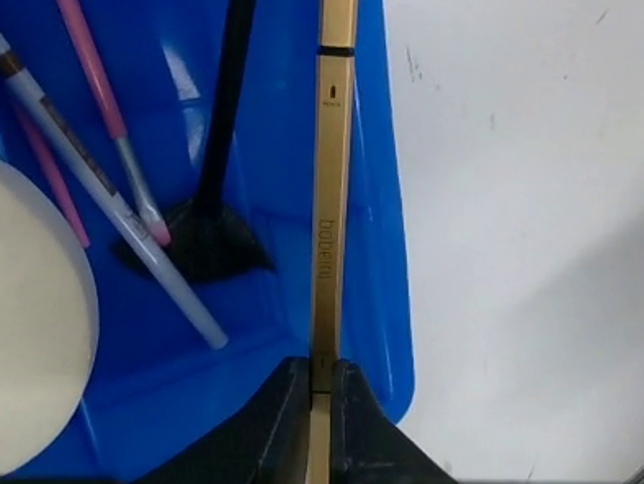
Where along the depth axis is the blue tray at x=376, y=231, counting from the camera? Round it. Looks like 18 cm.
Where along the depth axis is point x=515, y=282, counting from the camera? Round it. Looks like 34 cm.
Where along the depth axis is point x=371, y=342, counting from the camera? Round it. Looks like 19 cm.
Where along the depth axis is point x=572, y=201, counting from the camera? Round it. Looks like 35 cm.
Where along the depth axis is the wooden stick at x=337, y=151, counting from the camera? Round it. Looks like 12 cm.
